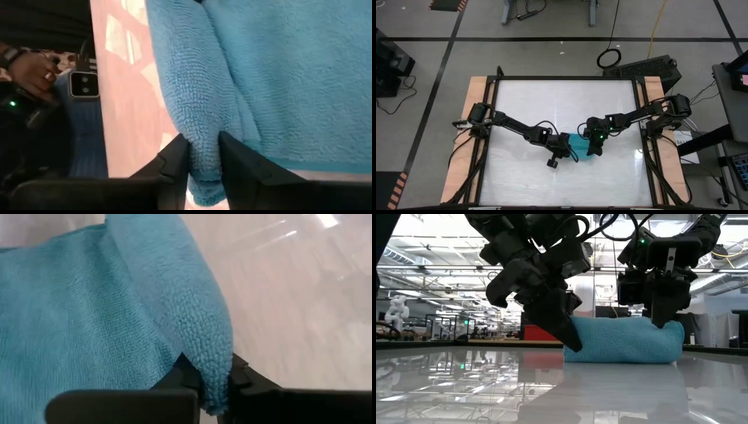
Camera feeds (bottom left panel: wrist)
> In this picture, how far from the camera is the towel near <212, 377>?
Its depth is about 7.4 cm.
